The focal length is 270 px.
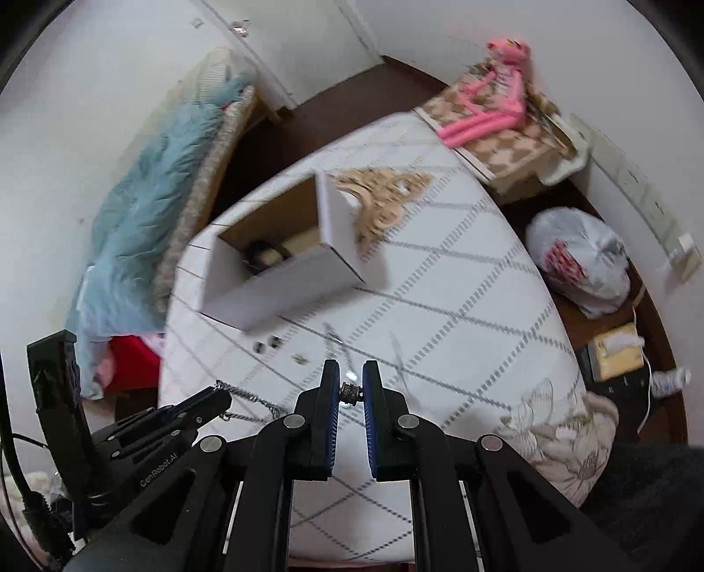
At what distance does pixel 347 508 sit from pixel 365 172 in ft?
1.286

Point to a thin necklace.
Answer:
(253, 397)

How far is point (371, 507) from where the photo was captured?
176 millimetres

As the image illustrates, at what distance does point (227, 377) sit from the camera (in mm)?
313

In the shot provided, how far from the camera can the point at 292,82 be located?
1.712m

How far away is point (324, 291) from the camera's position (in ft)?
0.898

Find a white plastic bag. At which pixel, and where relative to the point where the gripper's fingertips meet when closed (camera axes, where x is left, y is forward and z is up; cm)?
[581,260], offset (-44.8, 25.2, 11.2)

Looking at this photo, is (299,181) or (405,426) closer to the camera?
(405,426)

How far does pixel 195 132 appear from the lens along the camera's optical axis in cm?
87.2

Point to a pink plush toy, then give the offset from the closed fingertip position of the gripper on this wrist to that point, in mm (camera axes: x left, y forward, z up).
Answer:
[489,110], offset (-406, 447, 590)

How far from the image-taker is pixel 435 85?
3.639 feet

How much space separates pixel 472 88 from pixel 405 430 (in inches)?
35.23

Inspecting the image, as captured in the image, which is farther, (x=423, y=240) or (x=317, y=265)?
(x=423, y=240)

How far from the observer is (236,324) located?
1.041 feet

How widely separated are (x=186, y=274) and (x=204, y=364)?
0.798 feet

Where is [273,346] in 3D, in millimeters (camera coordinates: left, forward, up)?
(87, 295, -53)

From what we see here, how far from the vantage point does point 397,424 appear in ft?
0.249

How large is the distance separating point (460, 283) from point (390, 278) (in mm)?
67

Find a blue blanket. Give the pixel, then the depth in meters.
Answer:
(145, 211), 0.595 meters

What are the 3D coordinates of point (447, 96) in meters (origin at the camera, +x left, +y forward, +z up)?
(-0.311, 0.650, 0.649)

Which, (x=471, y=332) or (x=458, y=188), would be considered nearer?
(x=471, y=332)
